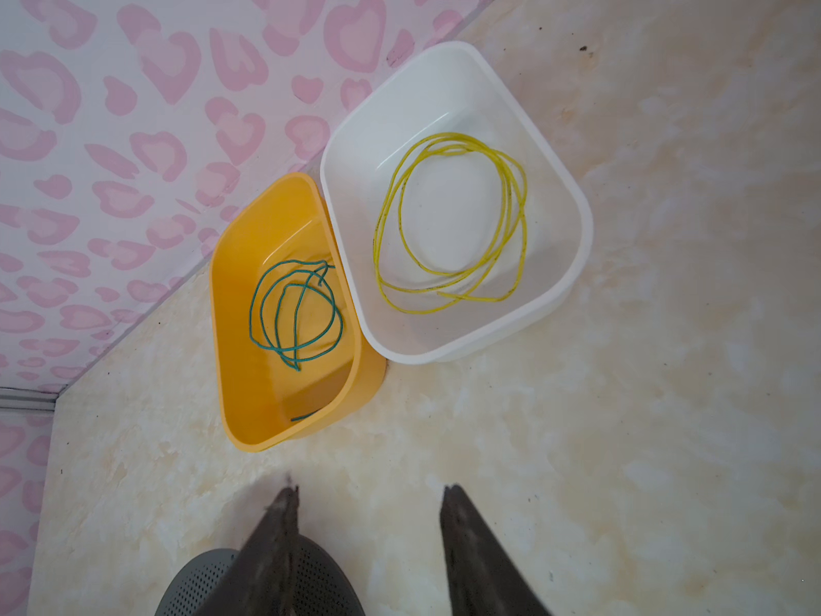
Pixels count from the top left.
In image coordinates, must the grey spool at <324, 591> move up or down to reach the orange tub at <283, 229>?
up
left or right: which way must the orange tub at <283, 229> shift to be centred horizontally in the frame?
right
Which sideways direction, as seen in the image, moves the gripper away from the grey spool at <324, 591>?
right
